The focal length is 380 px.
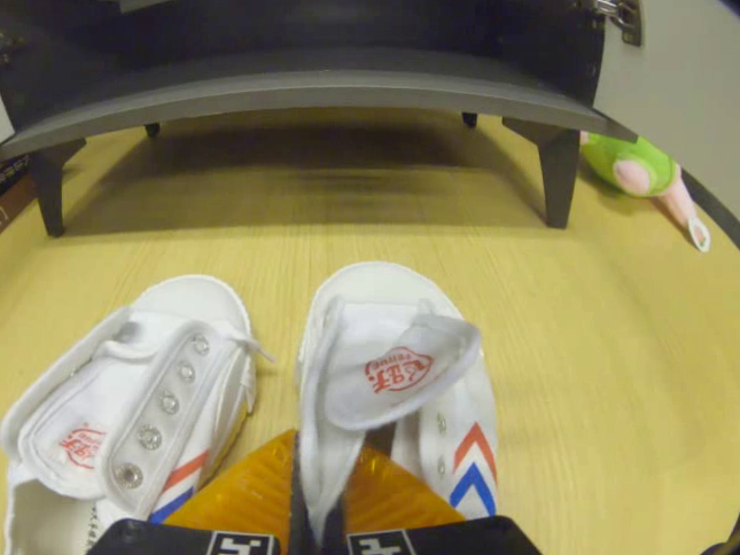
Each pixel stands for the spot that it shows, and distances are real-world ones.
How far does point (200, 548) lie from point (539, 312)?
9.68 inches

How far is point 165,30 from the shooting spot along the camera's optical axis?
0.326 metres

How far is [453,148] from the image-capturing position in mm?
412

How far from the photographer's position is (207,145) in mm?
405

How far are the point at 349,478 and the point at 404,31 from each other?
1.723ft

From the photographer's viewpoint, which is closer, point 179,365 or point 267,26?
point 179,365

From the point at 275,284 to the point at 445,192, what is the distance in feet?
0.634

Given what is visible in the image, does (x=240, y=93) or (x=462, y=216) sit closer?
(x=240, y=93)

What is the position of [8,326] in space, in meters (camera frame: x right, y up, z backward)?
(-0.300, -0.045, -0.192)

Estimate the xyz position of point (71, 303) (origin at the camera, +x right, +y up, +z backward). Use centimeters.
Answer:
(-23.1, -2.1, -21.7)

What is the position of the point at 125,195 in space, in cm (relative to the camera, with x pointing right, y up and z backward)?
(-25.8, 10.5, -32.2)

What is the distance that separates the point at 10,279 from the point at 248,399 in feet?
0.982

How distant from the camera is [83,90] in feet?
0.838

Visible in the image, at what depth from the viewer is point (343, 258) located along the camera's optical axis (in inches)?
10.43

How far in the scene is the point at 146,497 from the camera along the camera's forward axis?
86mm

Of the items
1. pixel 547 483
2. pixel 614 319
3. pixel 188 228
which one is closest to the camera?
pixel 547 483

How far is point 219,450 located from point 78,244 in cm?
27.7

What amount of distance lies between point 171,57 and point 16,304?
0.408m

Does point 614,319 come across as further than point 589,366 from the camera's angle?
Yes

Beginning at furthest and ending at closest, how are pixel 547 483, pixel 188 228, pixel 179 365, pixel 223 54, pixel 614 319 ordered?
pixel 223 54 > pixel 188 228 > pixel 614 319 > pixel 547 483 > pixel 179 365

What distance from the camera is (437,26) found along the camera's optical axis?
14.73 inches

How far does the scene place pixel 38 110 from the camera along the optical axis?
19.4cm

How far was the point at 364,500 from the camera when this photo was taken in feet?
0.307
